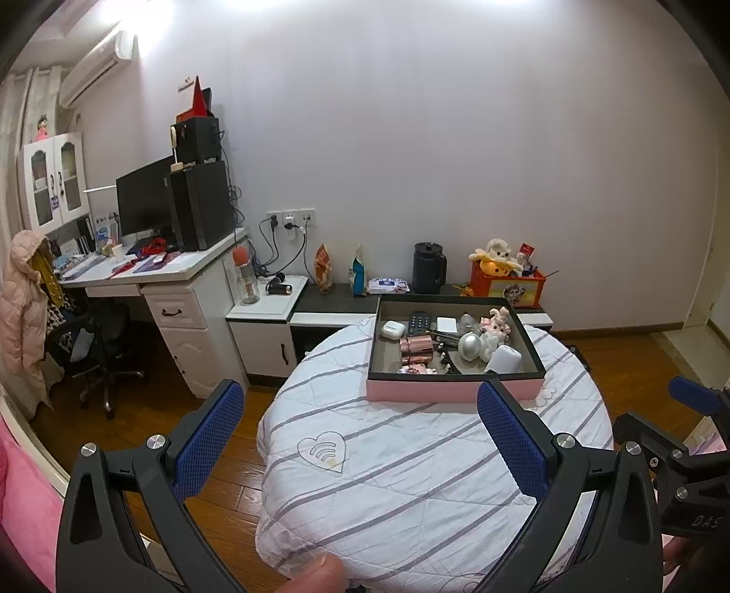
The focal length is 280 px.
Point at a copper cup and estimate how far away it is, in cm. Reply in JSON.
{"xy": [416, 349], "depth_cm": 43.7}
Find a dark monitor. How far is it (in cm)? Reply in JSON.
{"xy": [143, 188], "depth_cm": 110.0}
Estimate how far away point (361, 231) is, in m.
1.32
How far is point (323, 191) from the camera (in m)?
1.24
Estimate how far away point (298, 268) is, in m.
1.44
